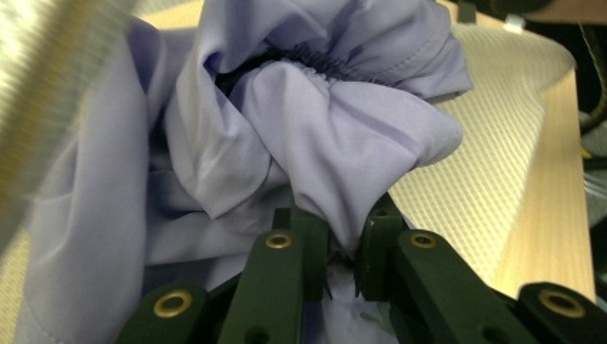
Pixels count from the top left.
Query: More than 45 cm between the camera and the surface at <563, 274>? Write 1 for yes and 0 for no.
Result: 0
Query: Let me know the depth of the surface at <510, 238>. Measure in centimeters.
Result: 19.6 cm
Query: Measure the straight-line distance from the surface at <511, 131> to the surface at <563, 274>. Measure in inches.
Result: 4.0 in
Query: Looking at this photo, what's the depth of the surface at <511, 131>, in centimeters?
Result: 22.8 cm
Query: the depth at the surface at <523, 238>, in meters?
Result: 0.197 m
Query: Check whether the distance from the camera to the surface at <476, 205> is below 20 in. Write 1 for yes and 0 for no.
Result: 1
